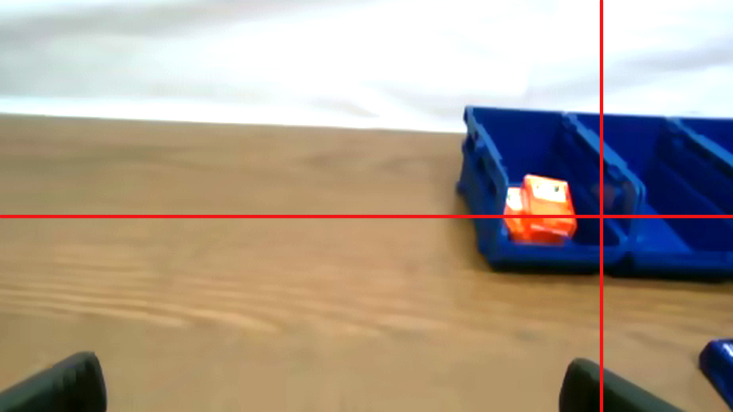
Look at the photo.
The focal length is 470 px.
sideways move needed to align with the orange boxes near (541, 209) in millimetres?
right 155

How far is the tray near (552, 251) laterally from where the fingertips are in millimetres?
right 159

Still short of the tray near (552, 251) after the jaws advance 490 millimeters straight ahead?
nope

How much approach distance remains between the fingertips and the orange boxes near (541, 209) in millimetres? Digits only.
274

